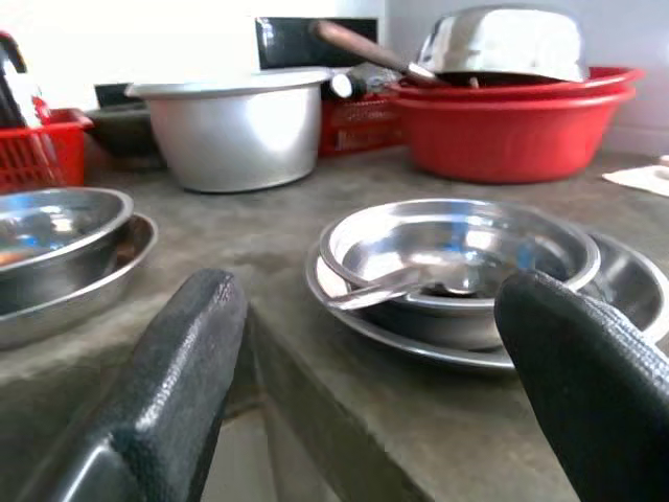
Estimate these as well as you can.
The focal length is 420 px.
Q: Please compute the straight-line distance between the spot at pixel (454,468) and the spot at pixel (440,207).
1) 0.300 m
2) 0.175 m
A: 2) 0.175 m
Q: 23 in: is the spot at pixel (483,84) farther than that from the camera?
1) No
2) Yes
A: 1) No
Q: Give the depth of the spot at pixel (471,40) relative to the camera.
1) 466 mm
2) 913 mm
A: 1) 466 mm
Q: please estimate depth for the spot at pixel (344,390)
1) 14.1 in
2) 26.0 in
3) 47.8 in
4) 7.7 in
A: 4) 7.7 in
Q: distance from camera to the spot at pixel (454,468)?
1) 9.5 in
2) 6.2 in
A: 2) 6.2 in
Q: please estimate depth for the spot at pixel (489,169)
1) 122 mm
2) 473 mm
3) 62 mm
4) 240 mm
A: 2) 473 mm
